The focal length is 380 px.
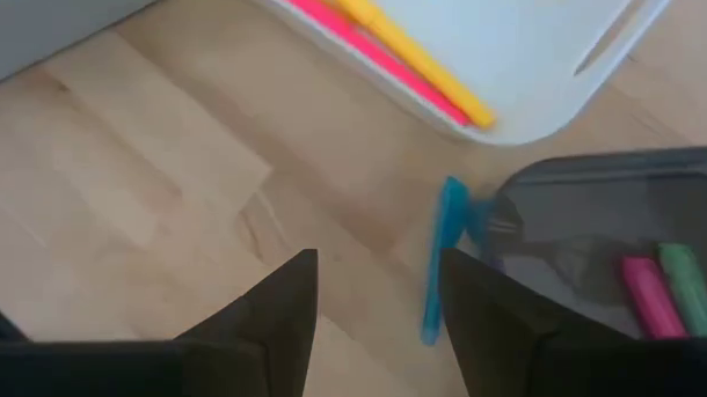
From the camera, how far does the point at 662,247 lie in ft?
0.59

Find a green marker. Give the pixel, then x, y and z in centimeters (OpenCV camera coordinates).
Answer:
(687,287), at (15.2, 4.1, 17.2)

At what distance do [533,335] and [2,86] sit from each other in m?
0.32

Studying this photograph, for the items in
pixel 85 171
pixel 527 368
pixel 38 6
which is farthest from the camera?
pixel 85 171

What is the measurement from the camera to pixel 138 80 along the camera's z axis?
0.22 metres

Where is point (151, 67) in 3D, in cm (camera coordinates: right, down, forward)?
(-11.9, -7.7, 21.6)

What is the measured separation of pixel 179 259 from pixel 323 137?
0.11m

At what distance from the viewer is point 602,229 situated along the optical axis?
18.6cm

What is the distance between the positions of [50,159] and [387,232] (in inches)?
8.45

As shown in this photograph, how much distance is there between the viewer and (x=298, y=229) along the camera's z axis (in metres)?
0.21

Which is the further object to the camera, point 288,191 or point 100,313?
point 100,313

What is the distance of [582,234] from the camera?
0.614ft

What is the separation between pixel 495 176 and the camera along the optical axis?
0.19m

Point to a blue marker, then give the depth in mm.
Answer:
(449, 217), 191 mm

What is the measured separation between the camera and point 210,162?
21.4cm

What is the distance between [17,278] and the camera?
238 millimetres

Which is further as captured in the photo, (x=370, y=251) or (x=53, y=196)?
(x=53, y=196)

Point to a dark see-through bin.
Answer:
[610, 214]

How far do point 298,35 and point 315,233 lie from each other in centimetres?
10.8

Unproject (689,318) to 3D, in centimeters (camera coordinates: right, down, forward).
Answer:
(15.2, 5.5, 17.1)
